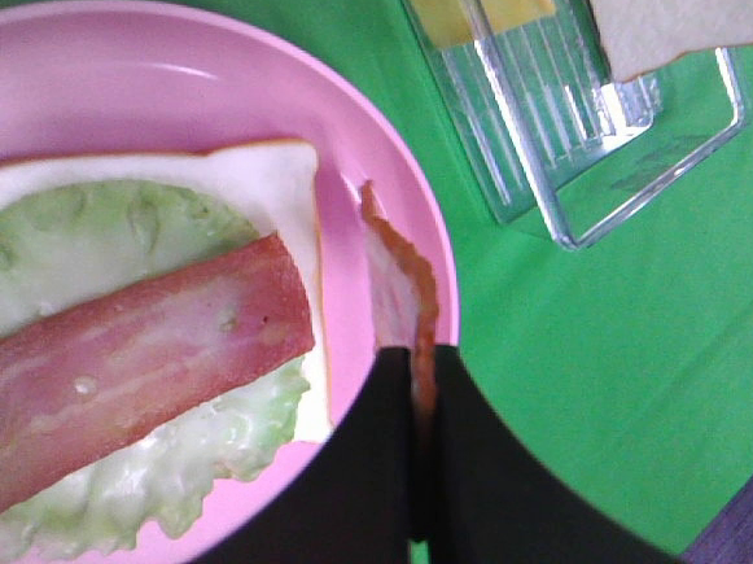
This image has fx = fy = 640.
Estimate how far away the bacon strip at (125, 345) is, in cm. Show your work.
True span ≈ 4.2 cm
Endpoints: (101, 299), (165, 420)
Span in the image = √((165 − 101)² + (420 − 299)²) = 137 px
Depth = focal length × true span ÷ span in the image = 640 × 4.2 ÷ 137 = 19.6 cm
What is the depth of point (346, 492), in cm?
7.2
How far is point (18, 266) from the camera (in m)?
0.17
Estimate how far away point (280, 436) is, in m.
0.22
